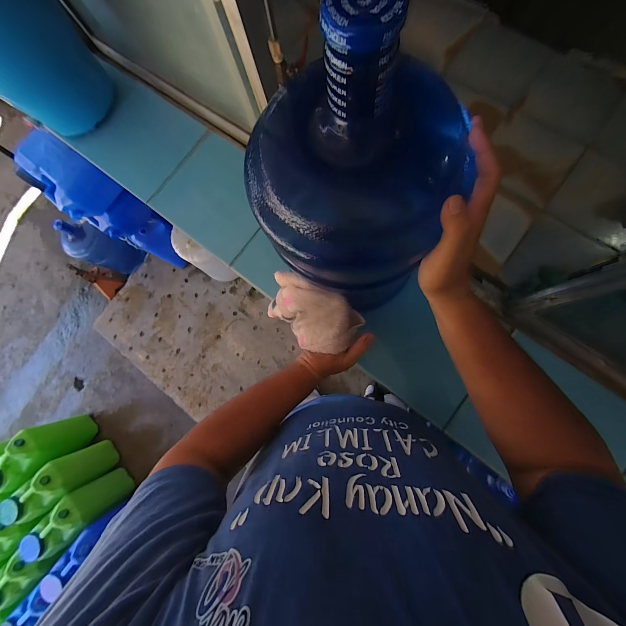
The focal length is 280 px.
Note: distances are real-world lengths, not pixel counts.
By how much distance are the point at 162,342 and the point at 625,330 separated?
6.130ft

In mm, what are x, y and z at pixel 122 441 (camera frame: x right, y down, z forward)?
(-1190, 801, 1753)

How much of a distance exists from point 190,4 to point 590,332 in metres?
0.95

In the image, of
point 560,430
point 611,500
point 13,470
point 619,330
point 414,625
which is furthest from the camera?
point 13,470

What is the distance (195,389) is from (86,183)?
107.9 centimetres

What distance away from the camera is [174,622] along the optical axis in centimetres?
17.6

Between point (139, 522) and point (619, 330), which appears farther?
point (619, 330)

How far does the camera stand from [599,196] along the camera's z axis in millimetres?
648

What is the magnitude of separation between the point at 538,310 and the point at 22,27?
1.19 meters

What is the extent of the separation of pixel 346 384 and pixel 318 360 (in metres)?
1.05

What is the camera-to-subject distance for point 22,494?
136.6 centimetres

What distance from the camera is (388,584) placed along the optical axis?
7.05 inches

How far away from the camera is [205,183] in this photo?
81.7cm

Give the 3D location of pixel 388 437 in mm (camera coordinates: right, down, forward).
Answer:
(95, 157, 355)

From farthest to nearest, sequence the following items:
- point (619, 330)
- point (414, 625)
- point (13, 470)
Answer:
1. point (13, 470)
2. point (619, 330)
3. point (414, 625)

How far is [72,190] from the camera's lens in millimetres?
1031

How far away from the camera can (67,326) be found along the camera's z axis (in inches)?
75.34

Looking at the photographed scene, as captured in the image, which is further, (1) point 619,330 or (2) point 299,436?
(1) point 619,330

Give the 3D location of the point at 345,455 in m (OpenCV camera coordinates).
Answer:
(0.036, 0.159, 0.313)

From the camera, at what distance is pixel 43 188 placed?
1069 mm

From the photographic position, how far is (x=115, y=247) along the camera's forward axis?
165.1cm

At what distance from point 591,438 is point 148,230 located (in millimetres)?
1646

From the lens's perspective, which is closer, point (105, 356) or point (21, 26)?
point (21, 26)
